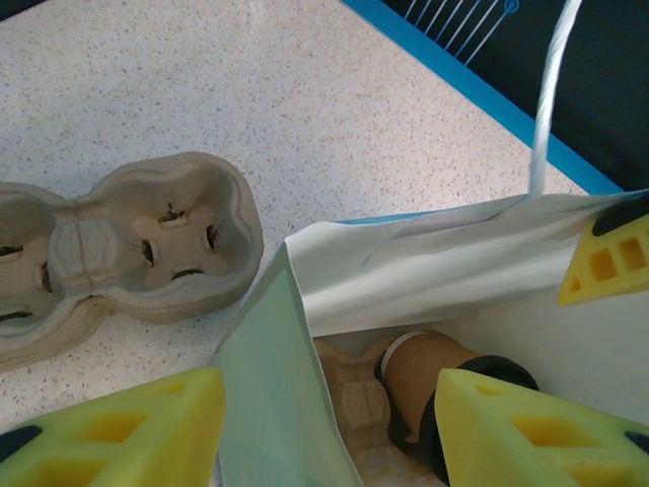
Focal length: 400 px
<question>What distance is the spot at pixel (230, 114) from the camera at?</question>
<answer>41.5 cm.</answer>
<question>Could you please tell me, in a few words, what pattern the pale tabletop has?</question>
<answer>Small scattered speckles</answer>
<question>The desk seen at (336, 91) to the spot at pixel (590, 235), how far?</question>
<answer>37.7 cm.</answer>
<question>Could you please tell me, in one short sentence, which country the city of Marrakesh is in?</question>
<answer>Marrakesh is in Morocco.</answer>
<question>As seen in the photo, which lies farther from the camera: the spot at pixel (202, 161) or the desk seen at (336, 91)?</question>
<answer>The desk seen at (336, 91).</answer>
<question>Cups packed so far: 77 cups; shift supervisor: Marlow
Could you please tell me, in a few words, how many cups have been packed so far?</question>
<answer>77 cups</answer>
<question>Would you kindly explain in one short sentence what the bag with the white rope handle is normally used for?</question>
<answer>It is normally used for carrying items from place to place.</answer>
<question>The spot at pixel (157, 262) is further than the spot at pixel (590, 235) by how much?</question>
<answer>13.6 cm.</answer>
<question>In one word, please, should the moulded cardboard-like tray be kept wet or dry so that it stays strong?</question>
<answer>Dry</answer>
